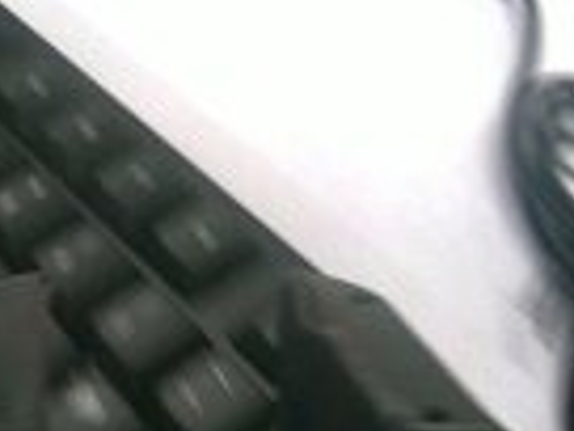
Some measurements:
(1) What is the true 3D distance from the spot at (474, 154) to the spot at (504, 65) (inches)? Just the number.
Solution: 1.5
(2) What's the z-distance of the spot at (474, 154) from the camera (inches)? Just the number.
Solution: 9.3
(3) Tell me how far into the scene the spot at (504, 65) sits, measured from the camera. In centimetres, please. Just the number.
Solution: 26.2
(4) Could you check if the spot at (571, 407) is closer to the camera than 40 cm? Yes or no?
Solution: yes
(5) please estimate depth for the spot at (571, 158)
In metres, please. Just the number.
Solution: 0.234
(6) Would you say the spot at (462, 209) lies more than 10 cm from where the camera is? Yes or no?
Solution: yes
